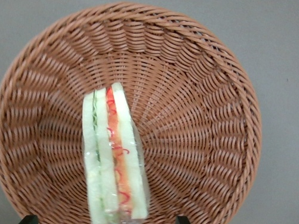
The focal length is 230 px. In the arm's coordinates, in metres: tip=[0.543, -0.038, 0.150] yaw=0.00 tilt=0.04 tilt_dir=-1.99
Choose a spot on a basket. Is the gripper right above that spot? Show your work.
Basket: at (201, 118)
Going straight down, the gripper lands at: (110, 203)
Error right in the picture ≈ 0.105 m
Error up in the picture ≈ 0.058 m
Picture right, in the arm's axes = (cos(yaw), sin(yaw)) = (cos(0.00), sin(0.00)) = (1.000, 0.000)
Picture up, in the arm's axes = (-sin(yaw), cos(yaw)) = (0.000, 1.000)
Move = error right * picture right + error up * picture up = 0.105 * (1.000, 0.000) + 0.058 * (0.000, 1.000) = (0.105, 0.058) m
Goal = tip + move = (0.543, -0.038) + (0.105, 0.058) = (0.648, 0.020) m
Distance to move = sqrt(0.105^2 + 0.058^2) = 0.120 m
Lined up (within 0.02 m)? 0.120 >= 0.02, so no
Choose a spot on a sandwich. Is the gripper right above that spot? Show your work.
Sandwich: at (113, 161)
Going straight down, the gripper lands at: (110, 203)
Error right in the picture ≈ 0.001 m
Error up in the picture ≈ 0.029 m
Picture right, in the arm's axes = (cos(yaw), sin(yaw)) = (cos(0.00), sin(0.00)) = (1.000, 0.000)
Picture up, in the arm's axes = (-sin(yaw), cos(yaw)) = (0.000, 1.000)
Move = error right * picture right + error up * picture up = 0.001 * (1.000, 0.000) + 0.029 * (0.000, 1.000) = (0.001, 0.029) m
Goal = tip + move = (0.543, -0.038) + (0.001, 0.029) = (0.544, -0.009) m
Distance to move = sqrt(0.001^2 + 0.029^2) = 0.029 m
Lined up (within 0.02 m)? 0.029 >= 0.02, so no
